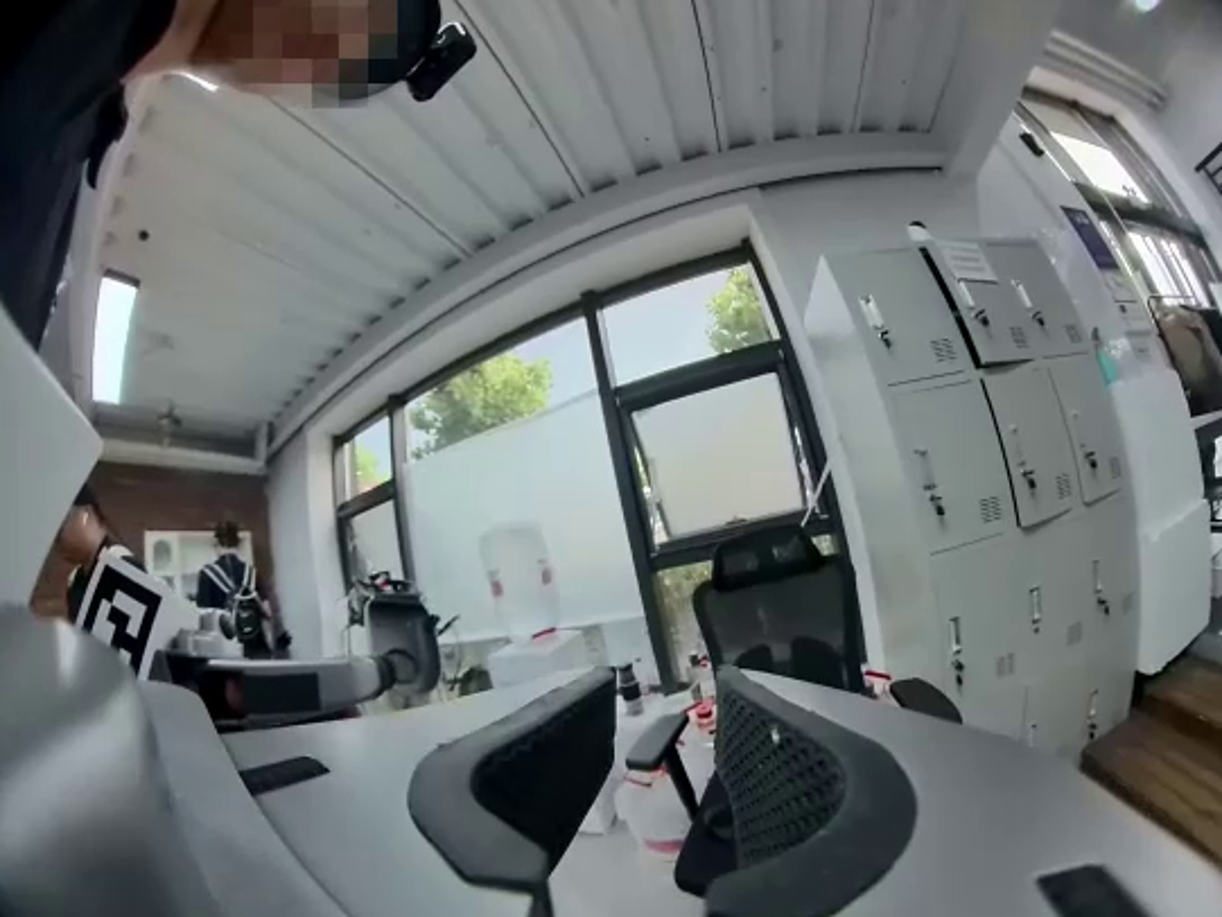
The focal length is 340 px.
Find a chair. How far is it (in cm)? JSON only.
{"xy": [780, 597], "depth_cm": 100.3}
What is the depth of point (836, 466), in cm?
129.1
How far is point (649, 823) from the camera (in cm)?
68.9
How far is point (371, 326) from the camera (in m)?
1.785
